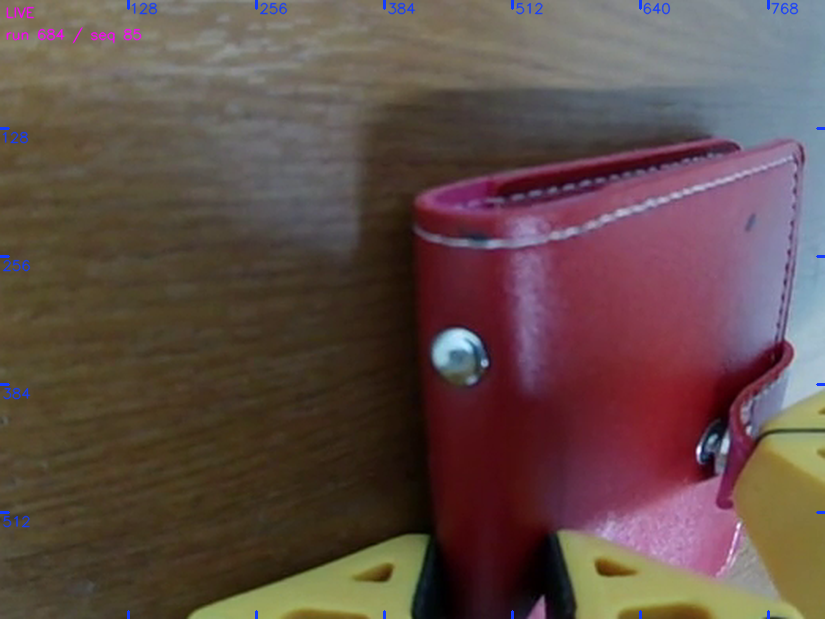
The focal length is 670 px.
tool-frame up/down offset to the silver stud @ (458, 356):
4.1 cm up
